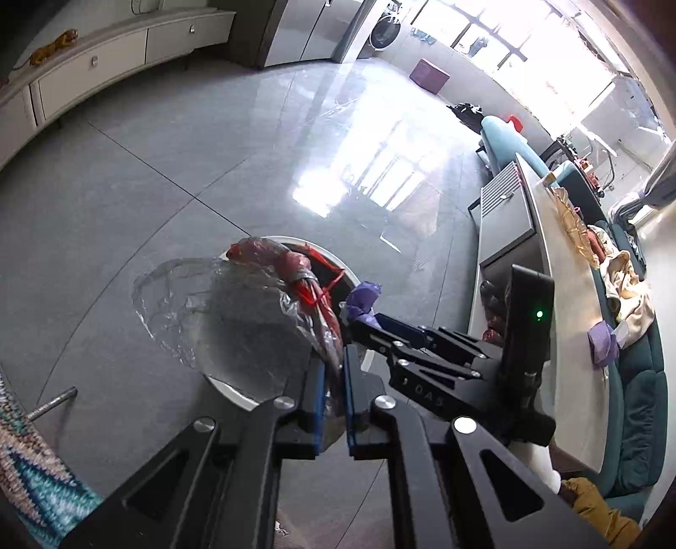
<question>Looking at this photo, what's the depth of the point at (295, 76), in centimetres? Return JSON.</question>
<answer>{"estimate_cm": 122.9}</answer>
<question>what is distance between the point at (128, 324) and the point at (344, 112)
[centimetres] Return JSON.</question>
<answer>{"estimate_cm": 136.3}</answer>
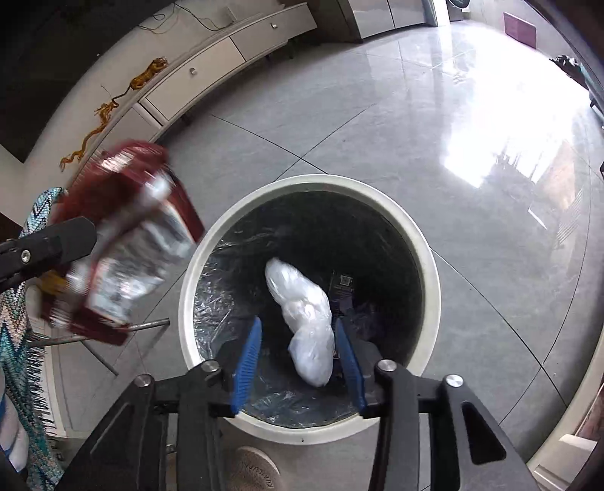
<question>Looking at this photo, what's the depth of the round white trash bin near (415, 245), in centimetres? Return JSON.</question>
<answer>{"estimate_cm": 17.1}</answer>
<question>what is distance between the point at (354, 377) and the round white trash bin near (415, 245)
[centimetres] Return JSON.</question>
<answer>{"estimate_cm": 13.0}</answer>
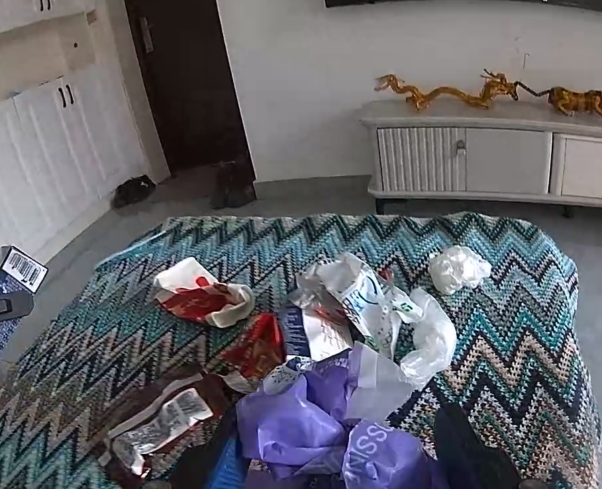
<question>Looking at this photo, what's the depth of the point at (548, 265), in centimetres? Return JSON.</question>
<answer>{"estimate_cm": 37.0}</answer>
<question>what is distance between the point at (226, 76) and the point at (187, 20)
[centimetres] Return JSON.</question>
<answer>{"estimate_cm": 46.6}</answer>
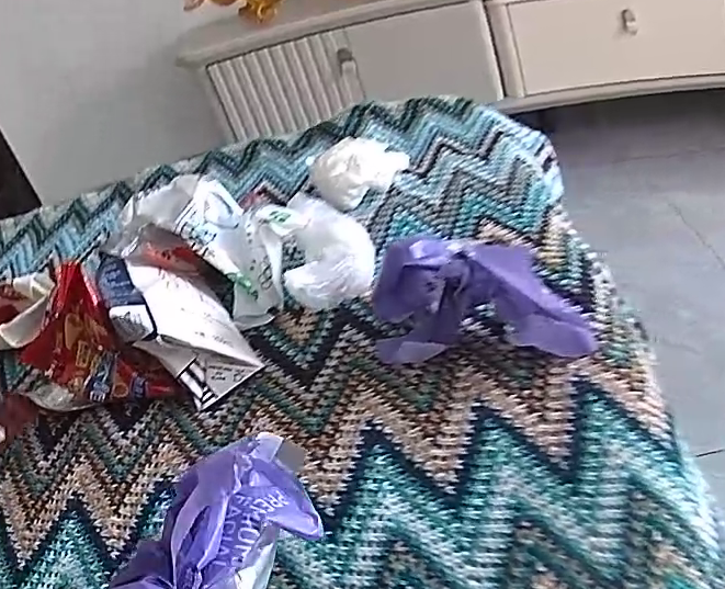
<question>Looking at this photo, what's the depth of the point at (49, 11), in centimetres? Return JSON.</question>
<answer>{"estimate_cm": 145.1}</answer>
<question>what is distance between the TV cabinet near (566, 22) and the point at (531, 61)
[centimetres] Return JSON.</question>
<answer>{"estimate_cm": 12.4}</answer>
